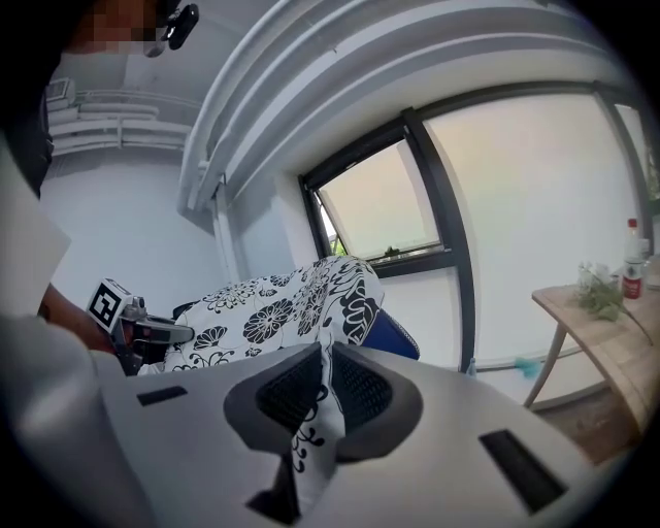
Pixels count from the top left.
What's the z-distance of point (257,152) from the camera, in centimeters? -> The depth is 96.9 centimeters.
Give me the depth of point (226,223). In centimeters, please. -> It's roughly 123.3 centimeters from the lens.
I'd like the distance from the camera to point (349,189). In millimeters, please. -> Point (349,189) sits about 1112 millimeters away.
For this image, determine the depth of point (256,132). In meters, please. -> 0.876 meters.
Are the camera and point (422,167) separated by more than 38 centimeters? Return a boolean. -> true
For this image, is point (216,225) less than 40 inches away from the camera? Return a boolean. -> false
